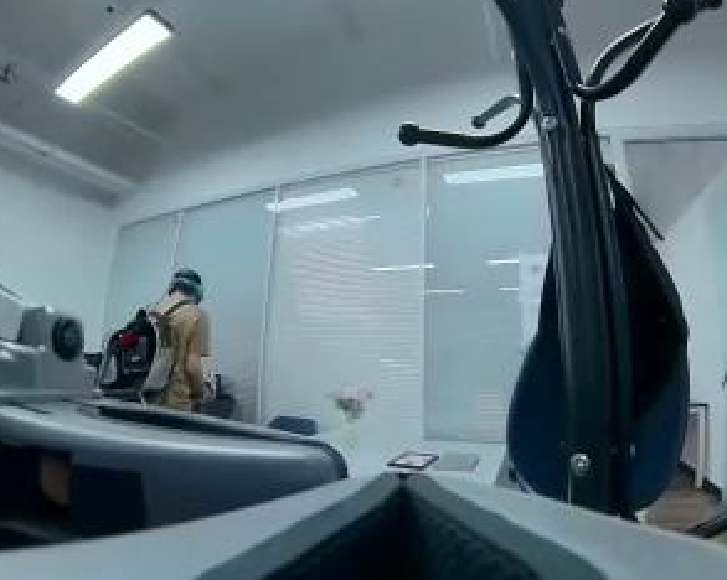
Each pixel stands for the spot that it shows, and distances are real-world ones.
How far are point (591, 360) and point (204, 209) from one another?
3366 mm

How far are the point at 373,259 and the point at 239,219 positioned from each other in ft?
4.207

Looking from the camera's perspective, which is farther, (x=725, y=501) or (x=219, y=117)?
(x=219, y=117)

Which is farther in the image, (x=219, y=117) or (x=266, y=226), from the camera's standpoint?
(x=219, y=117)

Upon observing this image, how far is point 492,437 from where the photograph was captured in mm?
1709

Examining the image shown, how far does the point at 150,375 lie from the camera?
1429mm

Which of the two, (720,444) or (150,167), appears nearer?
(720,444)

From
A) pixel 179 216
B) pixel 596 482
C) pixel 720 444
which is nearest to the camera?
pixel 596 482

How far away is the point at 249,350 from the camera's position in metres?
2.557

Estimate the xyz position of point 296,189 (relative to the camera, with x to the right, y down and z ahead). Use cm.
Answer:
(-48.9, -72.4, 264.6)

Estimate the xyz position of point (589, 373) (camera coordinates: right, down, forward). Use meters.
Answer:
(0.149, 0.056, 0.218)

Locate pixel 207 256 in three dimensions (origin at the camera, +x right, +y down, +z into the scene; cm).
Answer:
(-128.4, -27.3, 297.8)

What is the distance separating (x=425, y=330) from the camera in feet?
6.497

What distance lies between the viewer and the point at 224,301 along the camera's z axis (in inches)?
109.34

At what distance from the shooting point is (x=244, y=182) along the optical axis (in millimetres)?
2939

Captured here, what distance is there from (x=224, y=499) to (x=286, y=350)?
237.8cm

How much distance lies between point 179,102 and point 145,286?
1744mm

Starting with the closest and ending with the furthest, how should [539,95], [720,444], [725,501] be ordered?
[539,95]
[725,501]
[720,444]

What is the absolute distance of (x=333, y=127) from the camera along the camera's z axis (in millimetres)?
2618

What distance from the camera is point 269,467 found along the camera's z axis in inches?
3.78

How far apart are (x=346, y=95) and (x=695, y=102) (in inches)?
91.15

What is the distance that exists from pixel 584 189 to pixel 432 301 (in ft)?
5.810

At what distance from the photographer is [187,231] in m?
3.180
